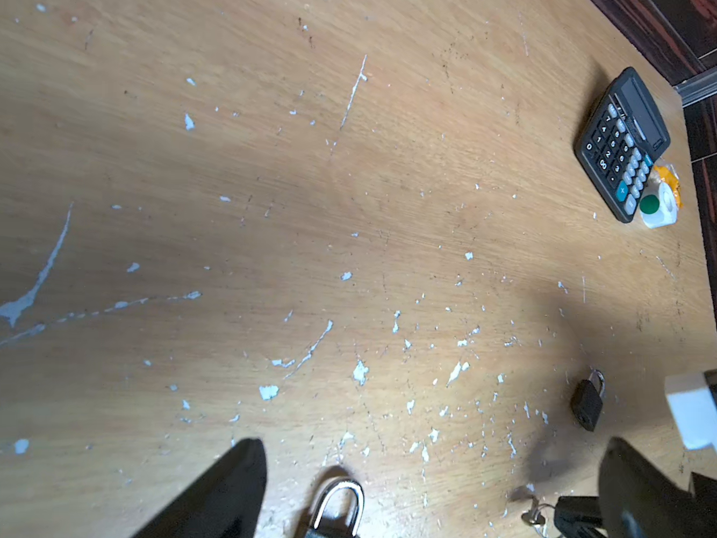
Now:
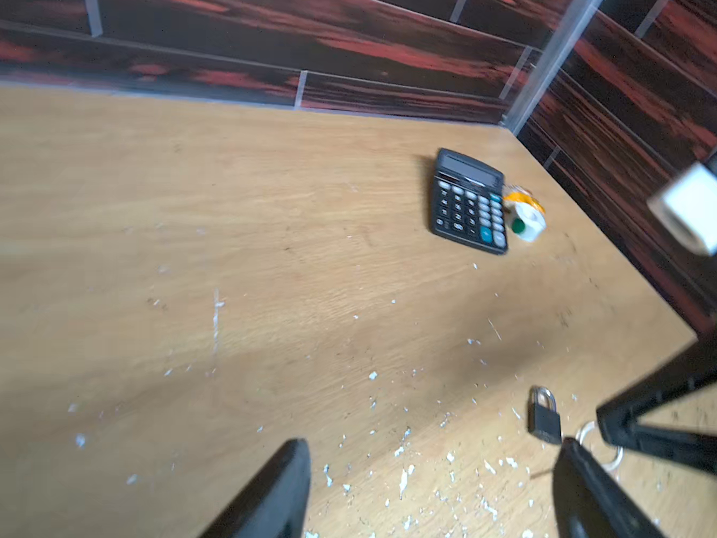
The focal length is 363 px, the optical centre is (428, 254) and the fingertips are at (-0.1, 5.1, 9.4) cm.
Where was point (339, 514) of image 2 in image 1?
[392, 363]
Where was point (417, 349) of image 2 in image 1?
[515, 258]
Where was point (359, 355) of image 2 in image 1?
[465, 227]
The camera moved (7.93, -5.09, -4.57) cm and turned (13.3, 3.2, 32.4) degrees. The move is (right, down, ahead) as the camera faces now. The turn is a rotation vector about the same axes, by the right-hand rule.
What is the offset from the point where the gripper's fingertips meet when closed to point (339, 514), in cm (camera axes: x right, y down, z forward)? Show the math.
In image 1: (392, 363)
Lens distortion: small
With the camera's turn undone = (392, 363) rotated by (-13.3, -3.2, -32.4) degrees = (464, 468)
Shift in x = 464 - 339 = 125 px
Pixels from centre = 464 - 428 = 36 px
Depth = (focal length * move right - pixels from centre * move ahead) / shift = (363 * 7.93 - 36 * (-4.57)) / 125 = (2878.59 - (-164.52)) / 125 = 3043.11 / 125 = 24.3 cm
Right of the camera ≈ -6.0 cm
Down from the camera ≈ 16.3 cm
From the fingertips = (right, down, depth) - fingertips = (-6.0, 16.3, 24.3) - (-0.1, 5.1, 9.4) = (-5.9, 11.2, 14.9) cm
Between the fingers? no
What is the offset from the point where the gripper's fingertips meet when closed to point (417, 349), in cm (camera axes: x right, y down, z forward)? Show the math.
In image 1: (515, 258)
Lens distortion: small
With the camera's turn undone = (515, 258) rotated by (-13.3, -3.2, -32.4) degrees = (508, 296)
Shift in x = 508 - 417 = 91 px
Pixels from centre = 508 - 428 = 80 px
Depth = (focal length * move right - pixels from centre * move ahead) / shift = (363 * 7.93 - 80 * (-4.57)) / 91 = (2878.59 - (-365.6)) / 91 = 3244.19 / 91 = 35.7 cm
Right of the camera ≈ -1.1 cm
Down from the camera ≈ 8.7 cm
From the fingertips = (right, down, depth) - fingertips = (-1.1, 8.7, 35.7) - (-0.1, 5.1, 9.4) = (-1.0, 3.6, 26.3) cm
Between the fingers? no
